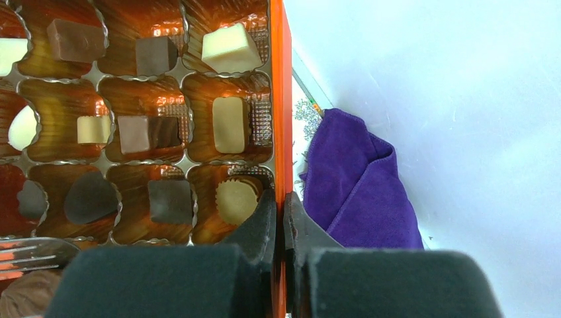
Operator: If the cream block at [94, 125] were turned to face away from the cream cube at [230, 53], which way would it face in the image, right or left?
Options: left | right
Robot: left
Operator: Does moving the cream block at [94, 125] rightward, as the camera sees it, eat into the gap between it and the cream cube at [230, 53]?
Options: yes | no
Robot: yes
